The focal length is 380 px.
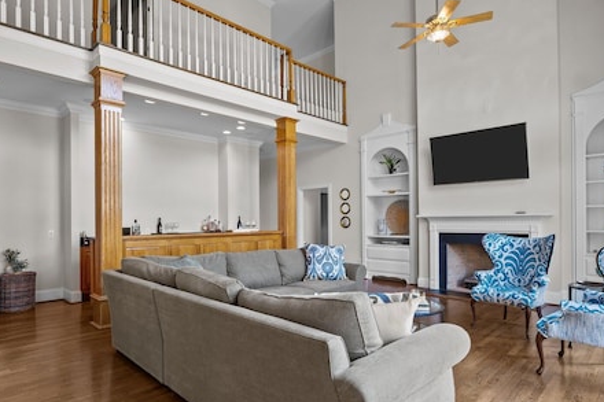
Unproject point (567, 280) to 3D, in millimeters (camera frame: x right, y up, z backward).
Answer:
(3650, -1110, -5367)

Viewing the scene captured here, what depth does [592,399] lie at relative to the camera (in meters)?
2.57

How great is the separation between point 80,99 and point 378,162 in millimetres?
5230

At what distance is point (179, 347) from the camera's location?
2448mm

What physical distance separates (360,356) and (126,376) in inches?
85.8

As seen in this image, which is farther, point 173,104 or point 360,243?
point 360,243

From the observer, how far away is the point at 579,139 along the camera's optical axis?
530 cm

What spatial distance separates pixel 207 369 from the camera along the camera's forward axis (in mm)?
2174

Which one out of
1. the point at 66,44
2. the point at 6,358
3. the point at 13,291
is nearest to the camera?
the point at 6,358

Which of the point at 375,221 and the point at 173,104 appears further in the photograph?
the point at 375,221

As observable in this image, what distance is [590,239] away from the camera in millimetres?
5333

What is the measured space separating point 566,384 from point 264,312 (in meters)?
2.41

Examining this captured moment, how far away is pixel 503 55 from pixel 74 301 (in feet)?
24.3

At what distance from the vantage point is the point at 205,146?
7877 mm

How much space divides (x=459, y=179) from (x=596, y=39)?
2459 millimetres

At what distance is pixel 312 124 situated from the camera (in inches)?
282

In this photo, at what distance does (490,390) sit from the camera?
271 cm

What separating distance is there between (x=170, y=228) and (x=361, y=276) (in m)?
3.86

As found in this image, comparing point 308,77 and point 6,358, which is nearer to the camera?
point 6,358

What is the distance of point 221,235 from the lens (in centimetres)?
557

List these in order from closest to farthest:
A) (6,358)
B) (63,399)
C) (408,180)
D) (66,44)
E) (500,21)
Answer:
(63,399)
(6,358)
(66,44)
(500,21)
(408,180)

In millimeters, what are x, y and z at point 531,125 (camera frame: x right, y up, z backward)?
(3305, 1076, -5697)

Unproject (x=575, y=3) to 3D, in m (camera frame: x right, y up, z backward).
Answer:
(3.74, 2.70, -5.50)
